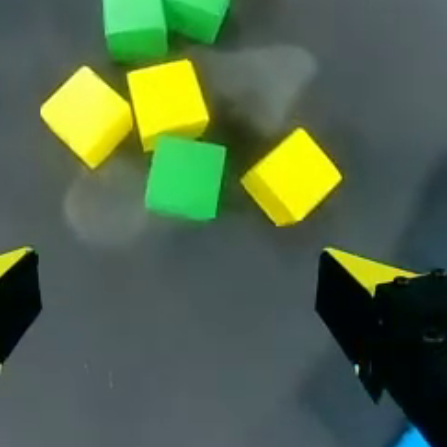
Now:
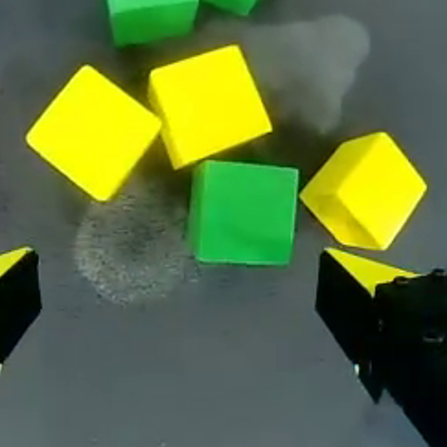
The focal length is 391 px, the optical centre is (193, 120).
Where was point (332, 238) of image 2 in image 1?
[265, 216]
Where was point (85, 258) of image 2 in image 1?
[71, 211]
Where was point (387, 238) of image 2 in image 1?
[301, 214]
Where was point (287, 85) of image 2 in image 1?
[239, 96]
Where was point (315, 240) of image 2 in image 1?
[253, 219]
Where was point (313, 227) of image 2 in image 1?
[251, 206]
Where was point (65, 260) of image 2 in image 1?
[55, 211]
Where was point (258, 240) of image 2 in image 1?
[189, 195]
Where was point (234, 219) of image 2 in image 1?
[173, 178]
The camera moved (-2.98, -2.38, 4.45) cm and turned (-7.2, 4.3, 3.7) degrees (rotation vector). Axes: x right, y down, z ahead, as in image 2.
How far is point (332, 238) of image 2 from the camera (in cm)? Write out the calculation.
Match in image 1: (265, 216)
Lens distortion: too large to triangulate
Depth ≈ 14.0 cm
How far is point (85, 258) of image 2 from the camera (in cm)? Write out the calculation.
Match in image 1: (71, 211)
Lens distortion: too large to triangulate
Depth ≈ 12.7 cm
